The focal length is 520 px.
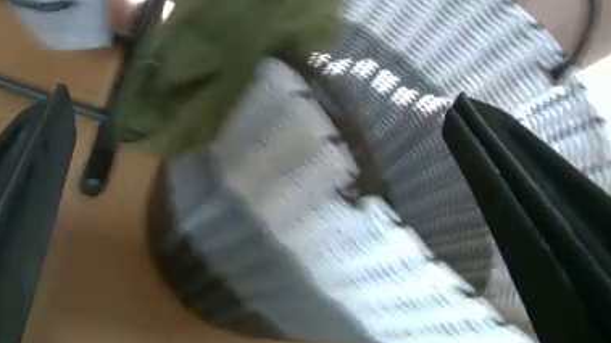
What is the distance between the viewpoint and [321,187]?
43.2 centimetres

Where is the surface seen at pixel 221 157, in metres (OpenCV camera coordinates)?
(-0.083, -0.014, 0.511)

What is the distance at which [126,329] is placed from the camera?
746 millimetres

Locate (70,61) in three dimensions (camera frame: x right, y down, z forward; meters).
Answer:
(-0.391, -0.182, 0.815)

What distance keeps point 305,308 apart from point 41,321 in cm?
38.2

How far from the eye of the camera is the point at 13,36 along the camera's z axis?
777mm

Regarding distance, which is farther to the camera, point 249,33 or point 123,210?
point 123,210

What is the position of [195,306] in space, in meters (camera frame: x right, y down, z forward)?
(-0.163, 0.199, 0.771)

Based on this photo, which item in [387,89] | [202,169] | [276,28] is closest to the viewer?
[276,28]

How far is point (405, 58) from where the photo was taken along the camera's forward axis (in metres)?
0.75

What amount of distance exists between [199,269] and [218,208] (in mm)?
153

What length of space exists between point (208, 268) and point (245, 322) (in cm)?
10.3

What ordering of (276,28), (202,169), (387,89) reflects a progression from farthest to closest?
(387,89)
(202,169)
(276,28)

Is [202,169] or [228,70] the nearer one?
[228,70]

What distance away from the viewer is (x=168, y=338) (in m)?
0.77

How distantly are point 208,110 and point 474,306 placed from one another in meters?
0.25

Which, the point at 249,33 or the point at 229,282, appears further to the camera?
the point at 229,282

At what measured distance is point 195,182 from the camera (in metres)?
0.57

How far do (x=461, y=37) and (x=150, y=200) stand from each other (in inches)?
19.55

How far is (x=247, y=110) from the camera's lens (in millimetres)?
441

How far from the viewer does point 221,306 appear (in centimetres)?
72.1

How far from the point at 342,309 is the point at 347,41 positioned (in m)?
0.40

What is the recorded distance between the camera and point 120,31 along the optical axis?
2.861ft
